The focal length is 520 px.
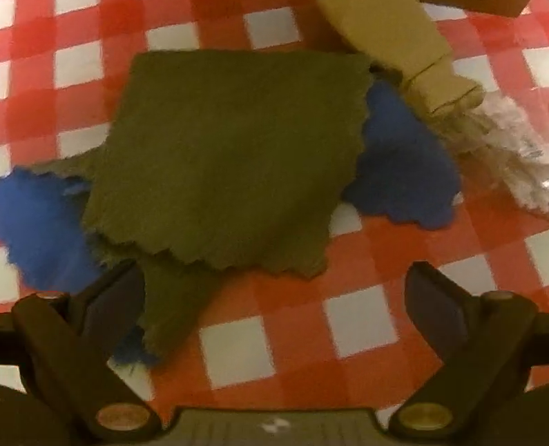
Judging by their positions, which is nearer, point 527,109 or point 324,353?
point 324,353

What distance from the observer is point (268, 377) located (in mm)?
217

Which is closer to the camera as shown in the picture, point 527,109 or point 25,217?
point 25,217

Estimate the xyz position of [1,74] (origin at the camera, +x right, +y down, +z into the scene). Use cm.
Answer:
(-15.6, -7.9, 25.5)

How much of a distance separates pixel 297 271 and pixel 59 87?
0.522 feet

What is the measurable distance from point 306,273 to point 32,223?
5.12 inches

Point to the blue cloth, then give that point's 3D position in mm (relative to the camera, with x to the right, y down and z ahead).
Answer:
[43, 230], at (-108, 6, 225)

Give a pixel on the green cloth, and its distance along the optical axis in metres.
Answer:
[229,154], 0.218 metres

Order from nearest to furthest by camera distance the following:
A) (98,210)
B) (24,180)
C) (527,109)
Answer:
(98,210) → (24,180) → (527,109)

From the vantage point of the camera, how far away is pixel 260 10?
279mm

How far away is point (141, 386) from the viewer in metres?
0.212

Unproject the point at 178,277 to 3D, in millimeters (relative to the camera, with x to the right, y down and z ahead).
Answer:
(-40, 23, 212)

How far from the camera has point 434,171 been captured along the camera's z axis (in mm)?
237

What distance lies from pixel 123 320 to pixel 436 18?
0.836 feet

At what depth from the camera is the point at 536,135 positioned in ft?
0.786

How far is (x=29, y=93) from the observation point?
253 millimetres

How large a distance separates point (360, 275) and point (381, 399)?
0.058 m

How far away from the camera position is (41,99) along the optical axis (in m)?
0.252

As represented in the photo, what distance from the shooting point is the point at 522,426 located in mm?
59
